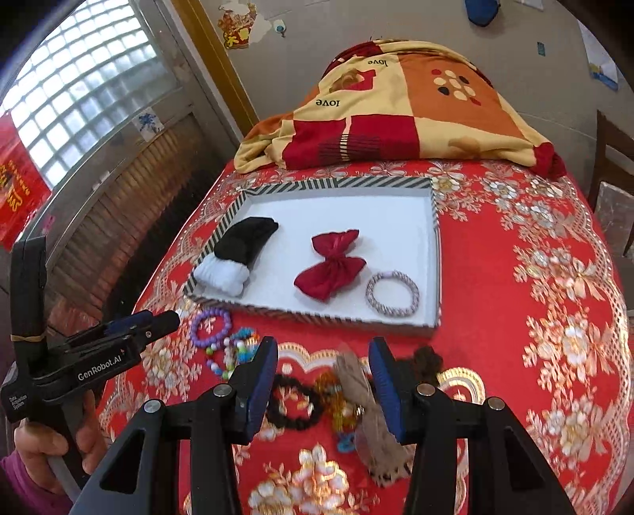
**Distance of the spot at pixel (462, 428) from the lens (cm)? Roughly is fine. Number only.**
6

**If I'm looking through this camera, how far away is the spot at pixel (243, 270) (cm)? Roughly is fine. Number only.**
31

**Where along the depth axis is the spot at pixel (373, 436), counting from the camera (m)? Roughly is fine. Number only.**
0.16

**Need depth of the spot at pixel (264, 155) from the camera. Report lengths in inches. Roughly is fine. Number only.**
21

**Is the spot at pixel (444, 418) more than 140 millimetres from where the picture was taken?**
no

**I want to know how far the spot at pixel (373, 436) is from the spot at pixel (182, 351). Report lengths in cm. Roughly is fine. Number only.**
28

